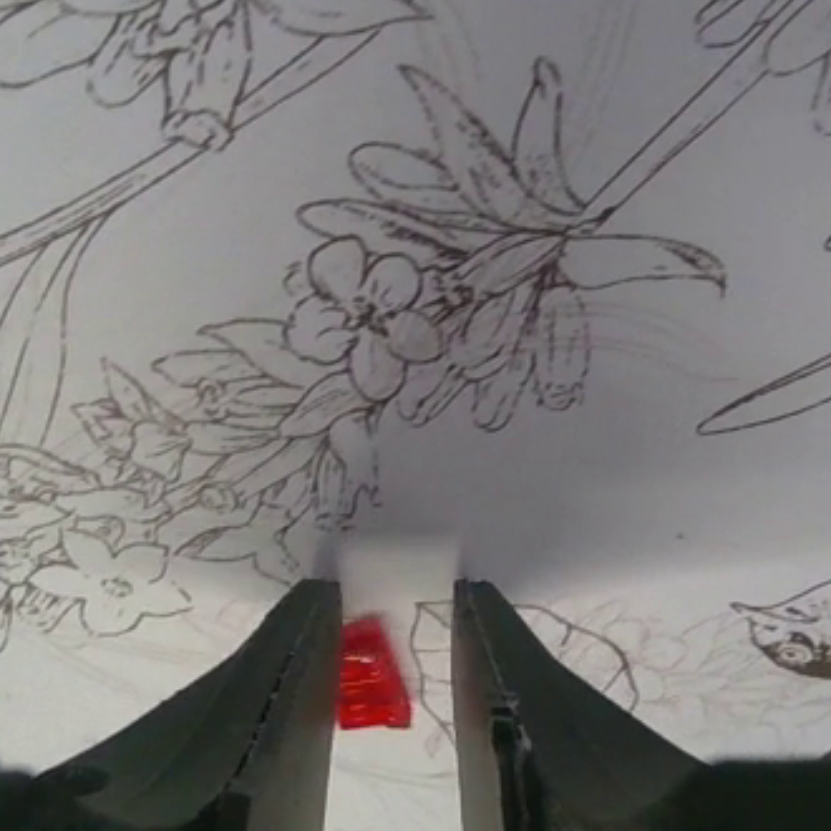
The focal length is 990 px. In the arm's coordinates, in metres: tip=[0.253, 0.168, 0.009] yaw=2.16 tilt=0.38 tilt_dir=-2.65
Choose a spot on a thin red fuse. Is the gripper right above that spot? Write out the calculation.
Thin red fuse: at (376, 698)
Spot straight below the gripper: (370, 591)
Offset right in the picture ≈ 0.000 m
Offset up in the picture ≈ -0.020 m
Picture right, in the arm's axes = (cos(yaw), sin(yaw)) = (cos(2.16), sin(2.16)) = (-0.556, 0.831)
Picture up, in the arm's axes = (-sin(yaw), cos(yaw)) = (-0.831, -0.556)
Move = offset right × picture right + offset up × picture up = 0.000 × (-0.556, 0.831) + (-0.020) × (-0.831, -0.556) = (0.017, 0.011) m
Target = tip + move = (0.253, 0.168) + (0.017, 0.011) = (0.270, 0.179) m
Distance to move = √(0.017² + 0.011²) = 0.02025 m
Lined up (within 0.02 m)? 0.02025 ≥ 0.02, so no
